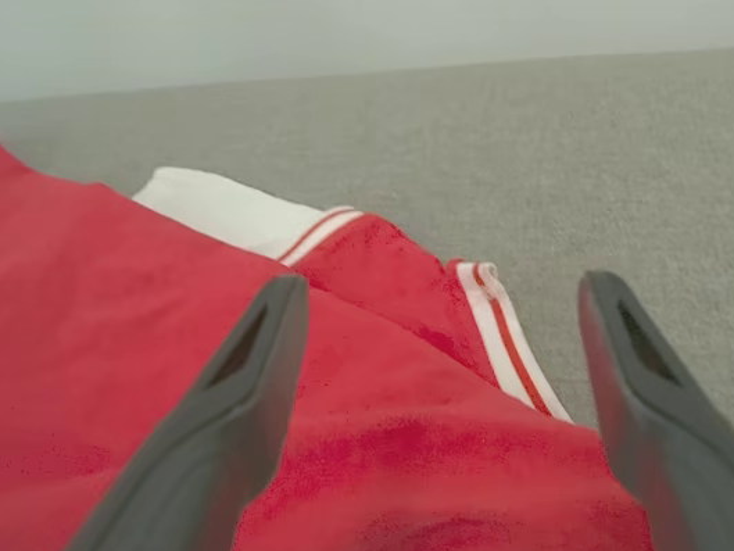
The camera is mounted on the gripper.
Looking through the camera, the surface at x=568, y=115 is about 35.4 cm away.
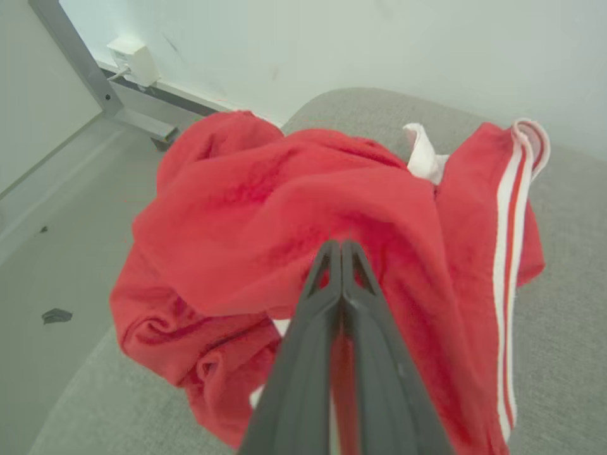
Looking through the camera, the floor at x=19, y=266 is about 59.5 cm away.
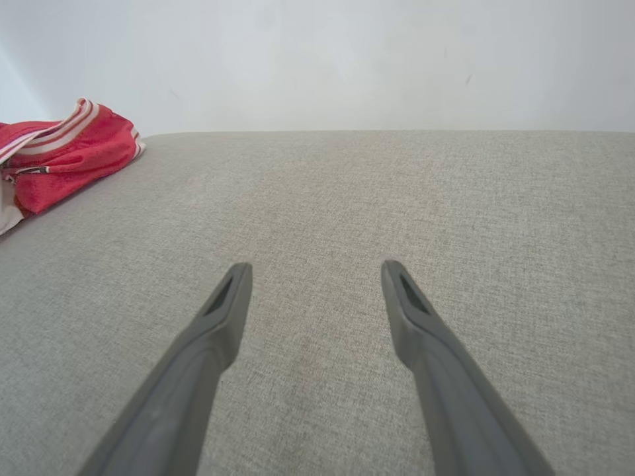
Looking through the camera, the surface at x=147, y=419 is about 6.0 cm away.
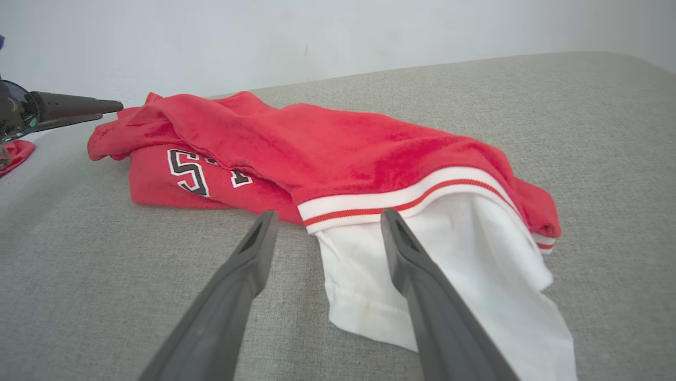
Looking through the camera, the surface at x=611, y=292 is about 12.4 cm away.
